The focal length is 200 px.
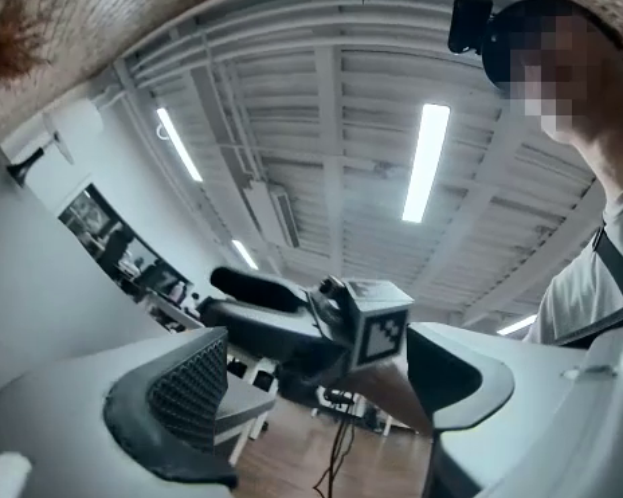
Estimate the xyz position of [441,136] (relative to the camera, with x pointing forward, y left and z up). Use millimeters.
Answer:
(1173, -939, 795)

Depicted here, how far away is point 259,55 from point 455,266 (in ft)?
13.60

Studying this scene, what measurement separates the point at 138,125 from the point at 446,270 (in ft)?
18.79

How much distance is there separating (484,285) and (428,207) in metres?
2.31

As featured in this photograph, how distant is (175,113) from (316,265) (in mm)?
4149

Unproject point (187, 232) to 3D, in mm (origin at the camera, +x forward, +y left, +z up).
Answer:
(4400, 2930, 322)

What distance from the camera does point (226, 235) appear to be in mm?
4819

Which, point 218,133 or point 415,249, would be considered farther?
point 415,249

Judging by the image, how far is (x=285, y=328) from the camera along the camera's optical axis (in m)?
0.17

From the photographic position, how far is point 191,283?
15.343 feet

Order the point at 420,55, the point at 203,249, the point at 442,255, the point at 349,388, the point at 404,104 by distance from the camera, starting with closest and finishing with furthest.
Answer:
1. the point at 349,388
2. the point at 420,55
3. the point at 404,104
4. the point at 442,255
5. the point at 203,249

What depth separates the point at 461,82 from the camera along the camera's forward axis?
1150 mm

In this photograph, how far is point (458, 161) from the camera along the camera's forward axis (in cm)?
175.1

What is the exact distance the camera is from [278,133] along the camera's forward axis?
231.0 centimetres

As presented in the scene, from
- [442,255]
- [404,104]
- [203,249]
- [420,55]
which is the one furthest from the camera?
[203,249]

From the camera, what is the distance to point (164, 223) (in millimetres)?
3793

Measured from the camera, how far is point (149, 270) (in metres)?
3.46

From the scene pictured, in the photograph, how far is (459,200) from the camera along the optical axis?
2110 mm

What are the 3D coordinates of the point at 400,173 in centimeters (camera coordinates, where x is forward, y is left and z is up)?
(216.6, -105.6, 87.2)

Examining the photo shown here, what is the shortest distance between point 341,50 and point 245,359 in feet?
8.38

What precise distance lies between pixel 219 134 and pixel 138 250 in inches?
115.05

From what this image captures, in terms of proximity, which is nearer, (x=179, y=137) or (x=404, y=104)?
(x=404, y=104)

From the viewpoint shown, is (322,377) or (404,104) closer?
(322,377)
